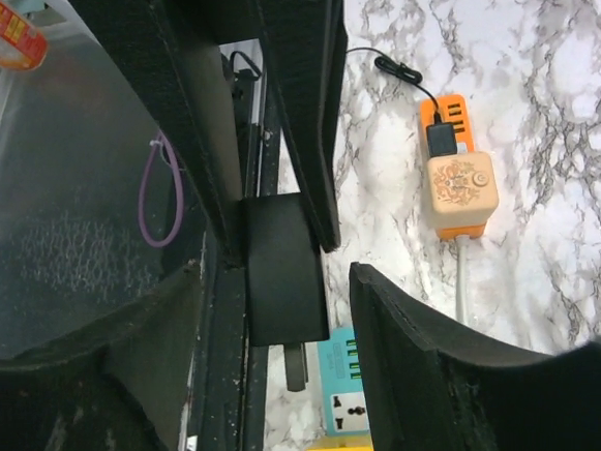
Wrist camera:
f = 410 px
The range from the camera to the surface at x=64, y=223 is 60.0 cm.
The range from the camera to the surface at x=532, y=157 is 44.1 cm.
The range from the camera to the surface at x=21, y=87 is 73.0 cm.
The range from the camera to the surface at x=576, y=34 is 46.8 cm.
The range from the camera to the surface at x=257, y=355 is 46.7 cm.
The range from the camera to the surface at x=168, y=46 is 9.0 cm.
